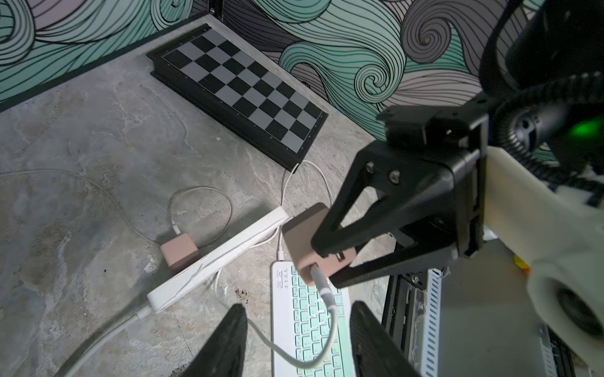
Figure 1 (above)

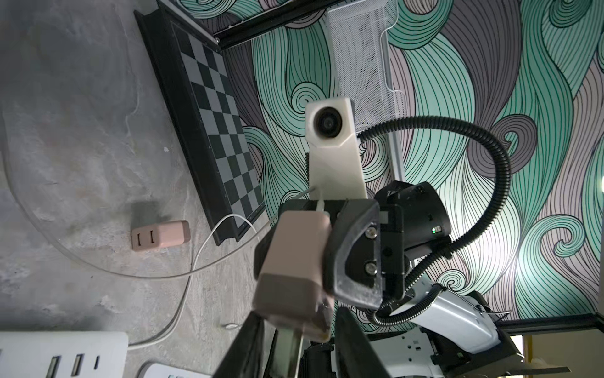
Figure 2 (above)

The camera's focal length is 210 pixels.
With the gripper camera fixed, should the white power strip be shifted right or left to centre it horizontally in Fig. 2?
right
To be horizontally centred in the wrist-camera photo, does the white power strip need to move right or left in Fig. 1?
right
